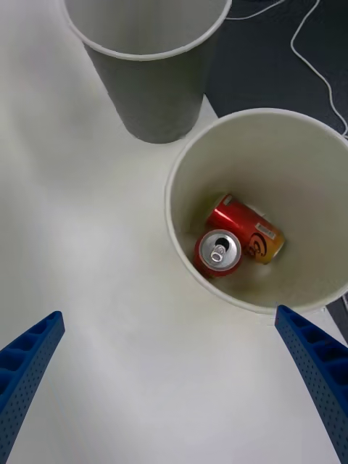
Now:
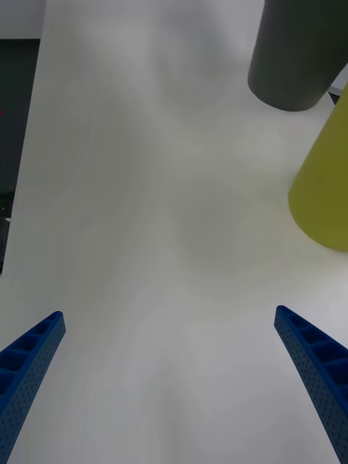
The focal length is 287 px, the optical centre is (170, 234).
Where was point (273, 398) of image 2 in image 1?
[207, 442]
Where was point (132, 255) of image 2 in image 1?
[65, 365]
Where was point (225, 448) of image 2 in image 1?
out of view
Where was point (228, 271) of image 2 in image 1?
[148, 347]
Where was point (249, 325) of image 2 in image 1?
[176, 389]
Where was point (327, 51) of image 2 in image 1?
[171, 104]
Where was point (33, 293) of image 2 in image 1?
out of view
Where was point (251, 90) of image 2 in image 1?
[128, 130]
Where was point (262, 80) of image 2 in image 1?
[130, 125]
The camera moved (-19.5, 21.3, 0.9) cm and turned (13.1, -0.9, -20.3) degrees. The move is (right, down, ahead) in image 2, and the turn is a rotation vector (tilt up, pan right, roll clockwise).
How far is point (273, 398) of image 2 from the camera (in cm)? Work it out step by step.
Match in image 1: (207, 442)
Lens distortion: too large to triangulate
Depth by eye ≈ 34.3 cm
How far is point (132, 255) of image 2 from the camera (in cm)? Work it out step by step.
Match in image 1: (65, 365)
Lens distortion: small
With the camera's turn undone = (65, 365) rotated by (-13.1, 0.9, 20.3) degrees = (1, 400)
Shift in y = 400 - 255 = 145 px
Pixels from centre = 400 - 234 = 166 px
Depth = (focal length × move down - pixels from centre × move ahead) / shift = (287 × 21.3 - 166 × 0.9) / 145 = (6113.1 - 149.4) / 145 = 5963.7 / 145 = 41.1 cm
